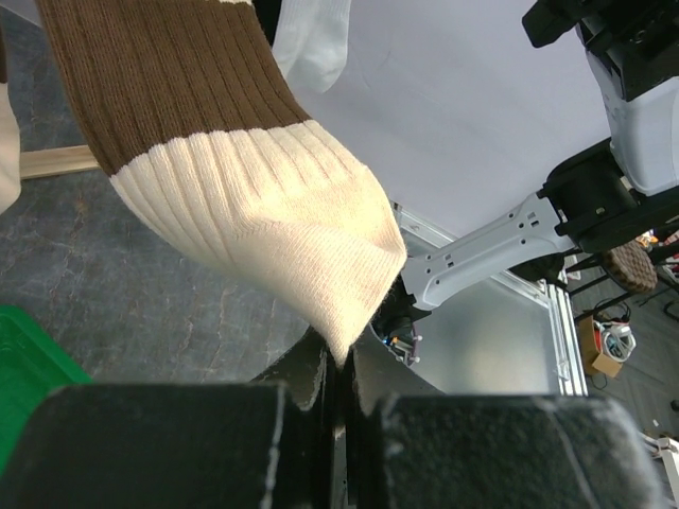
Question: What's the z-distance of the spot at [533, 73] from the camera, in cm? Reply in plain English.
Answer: Seen from the camera, the spot at [533, 73] lies at a depth of 62.4 centimetres.

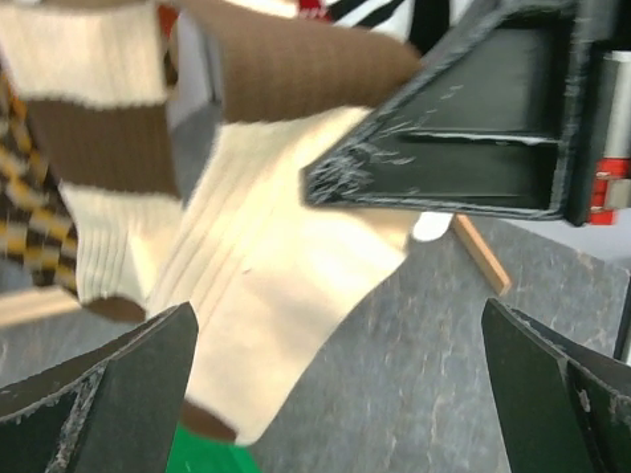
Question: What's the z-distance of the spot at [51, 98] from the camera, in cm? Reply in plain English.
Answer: Seen from the camera, the spot at [51, 98] lies at a depth of 24.7 centimetres.

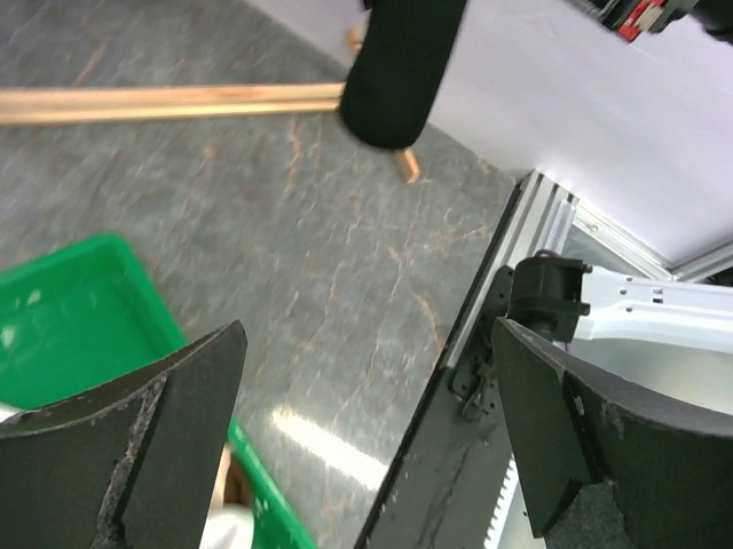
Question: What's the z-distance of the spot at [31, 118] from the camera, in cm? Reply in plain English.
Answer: Seen from the camera, the spot at [31, 118] lies at a depth of 47.4 centimetres.

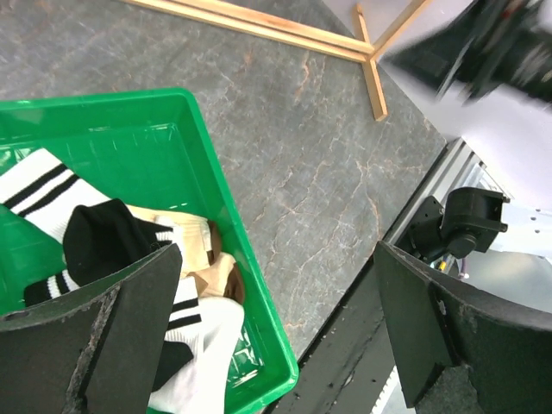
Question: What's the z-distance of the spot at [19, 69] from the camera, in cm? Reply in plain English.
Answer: Seen from the camera, the spot at [19, 69] lies at a depth of 40.1 centimetres.

